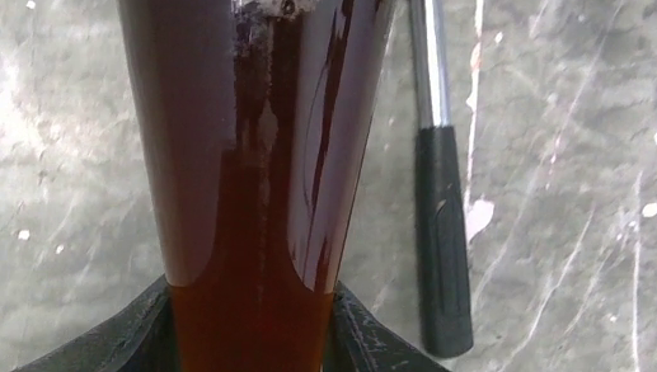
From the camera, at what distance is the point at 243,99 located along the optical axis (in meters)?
0.099

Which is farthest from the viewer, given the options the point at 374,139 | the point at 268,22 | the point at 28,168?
the point at 374,139

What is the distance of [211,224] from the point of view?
0.340ft

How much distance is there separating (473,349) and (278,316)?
0.123 m

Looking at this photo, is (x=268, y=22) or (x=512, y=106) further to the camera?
(x=512, y=106)

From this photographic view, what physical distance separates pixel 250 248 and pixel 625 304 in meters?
0.187

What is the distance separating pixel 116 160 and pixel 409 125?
0.100 metres

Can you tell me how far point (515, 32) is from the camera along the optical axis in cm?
21.0

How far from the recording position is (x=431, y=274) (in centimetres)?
19.3

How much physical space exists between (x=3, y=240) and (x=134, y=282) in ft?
0.134

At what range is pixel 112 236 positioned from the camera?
16.6cm

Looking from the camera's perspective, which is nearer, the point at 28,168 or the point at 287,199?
the point at 287,199

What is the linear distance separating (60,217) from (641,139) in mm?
218

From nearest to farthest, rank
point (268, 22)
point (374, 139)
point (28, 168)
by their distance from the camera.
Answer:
point (268, 22)
point (28, 168)
point (374, 139)

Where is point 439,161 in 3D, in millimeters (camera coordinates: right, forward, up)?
(37, 190, 8)

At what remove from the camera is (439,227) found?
0.192m

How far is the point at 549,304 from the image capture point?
0.715ft

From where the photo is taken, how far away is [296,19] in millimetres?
99

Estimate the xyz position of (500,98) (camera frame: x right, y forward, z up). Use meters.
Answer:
(0.062, 0.209, 0.032)

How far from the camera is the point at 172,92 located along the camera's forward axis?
0.327 ft

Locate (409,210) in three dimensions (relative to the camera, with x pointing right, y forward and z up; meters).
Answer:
(0.028, 0.198, -0.009)

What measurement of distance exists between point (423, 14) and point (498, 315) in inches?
4.46

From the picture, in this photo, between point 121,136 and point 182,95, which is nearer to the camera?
point 182,95
